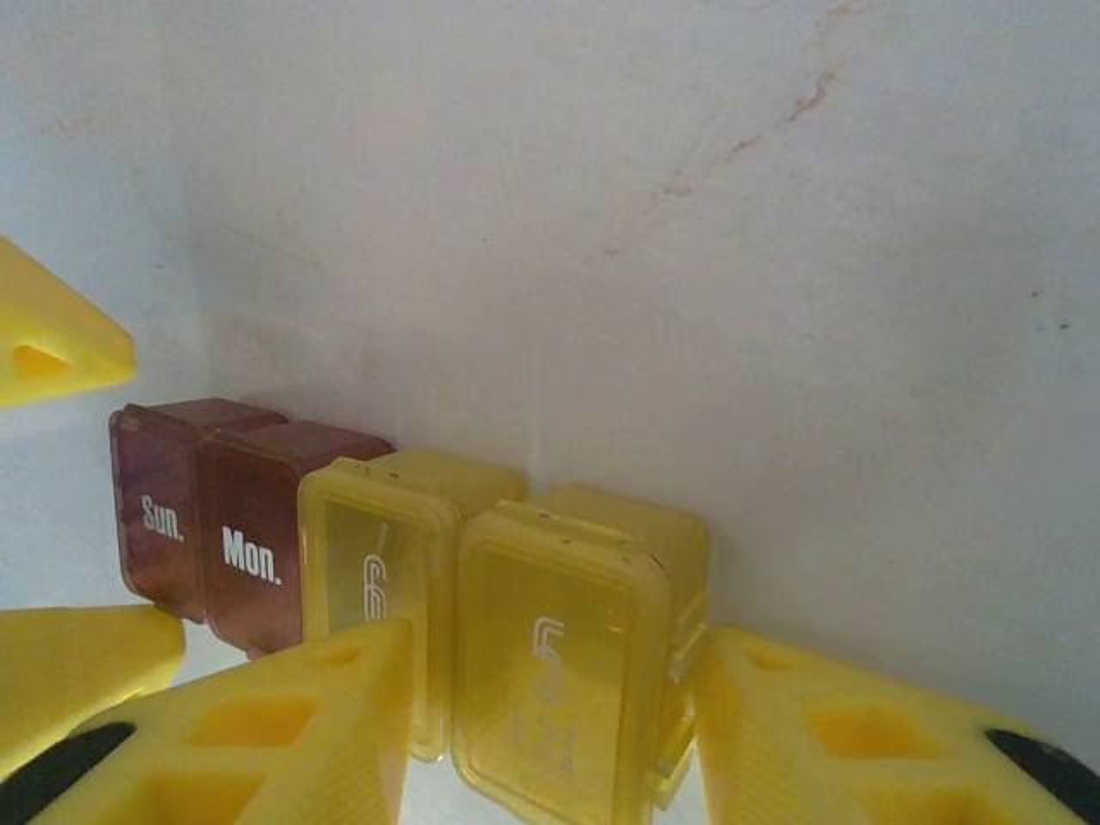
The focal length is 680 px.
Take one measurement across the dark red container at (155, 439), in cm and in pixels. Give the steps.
Real size ≈ 4.0 cm
Edges: (128, 587), (206, 400)
Apparent size = √((206 - 128)² + (587 - 400)²) = 203 px
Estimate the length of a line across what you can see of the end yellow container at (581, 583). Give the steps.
Real size ≈ 3.0 cm
Edges: (458, 649), (693, 660)
Apparent size = √((693 - 458)² + (660 - 649)²) = 235 px
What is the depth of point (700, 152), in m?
0.087
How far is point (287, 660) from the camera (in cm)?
7.8
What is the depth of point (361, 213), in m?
0.119
